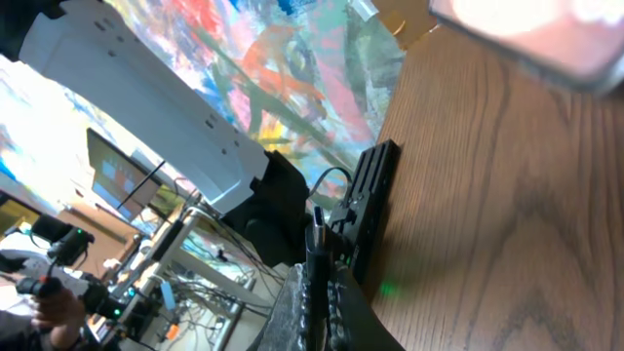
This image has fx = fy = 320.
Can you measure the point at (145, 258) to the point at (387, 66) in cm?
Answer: 122.0
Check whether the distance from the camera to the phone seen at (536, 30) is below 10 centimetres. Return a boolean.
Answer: True
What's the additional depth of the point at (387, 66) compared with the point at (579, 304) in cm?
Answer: 60.0
